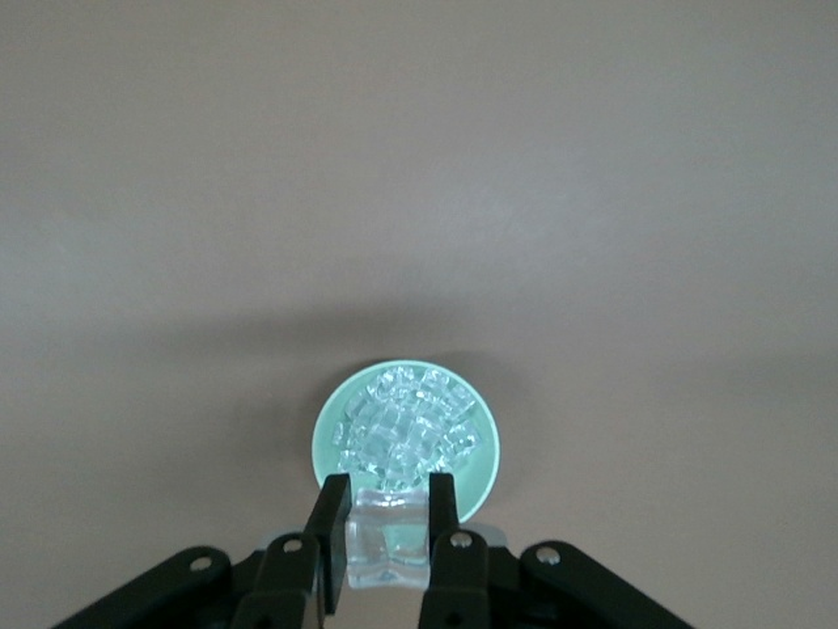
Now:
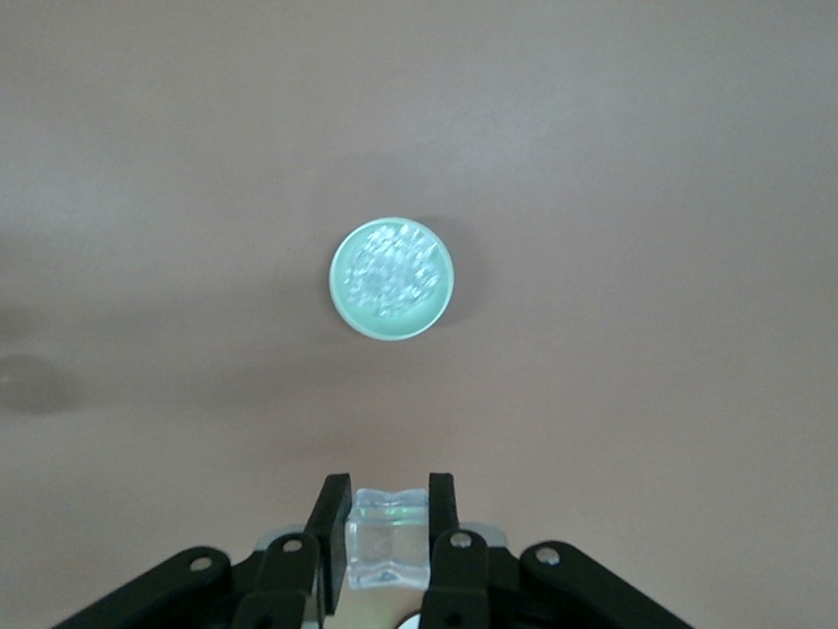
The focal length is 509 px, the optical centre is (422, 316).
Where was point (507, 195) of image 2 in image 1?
[582, 328]
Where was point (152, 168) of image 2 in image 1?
[74, 253]
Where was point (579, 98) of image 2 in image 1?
[694, 200]
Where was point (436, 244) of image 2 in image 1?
[479, 400]
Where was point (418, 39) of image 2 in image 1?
[469, 104]
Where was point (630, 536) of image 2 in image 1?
out of view
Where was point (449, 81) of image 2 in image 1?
[510, 164]
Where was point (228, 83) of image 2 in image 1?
[195, 144]
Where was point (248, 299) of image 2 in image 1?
[191, 448]
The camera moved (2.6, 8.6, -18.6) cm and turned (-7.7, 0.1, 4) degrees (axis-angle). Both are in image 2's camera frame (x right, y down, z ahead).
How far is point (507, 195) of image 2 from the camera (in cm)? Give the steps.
Match in image 1: (582, 328)
Lens distortion: small
Corrected for the turn = (582, 328) rotated by (7.7, -0.1, -4) degrees = (580, 248)
Parallax in x = 580 - 507 = 73 px
Pixels from centre = 580 - 422 = 158 px
Depth = (focal length * move right - pixels from centre * move ahead) / parallax = (509 * 2.6 - 158 * (-18.6)) / 73 = (1323.4 - (-2938.8)) / 73 = 4262.2 / 73 = 58.4 cm
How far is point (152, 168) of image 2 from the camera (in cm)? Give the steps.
Match in image 1: (74, 253)
Lens distortion: small
Corrected for the turn = (74, 253) rotated by (7.7, -0.1, -4) degrees = (59, 207)
Parallax in x = 59 - 152 = -93 px
Pixels from centre = 59 - 422 = -363 px
Depth = (focal length * move right - pixels from centre * move ahead) / parallax = (509 * 2.6 - (-363) * (-18.6)) / (-93) = (1323.4 - 6751.8) / (-93) = -5428.4 / (-93) = 58.4 cm
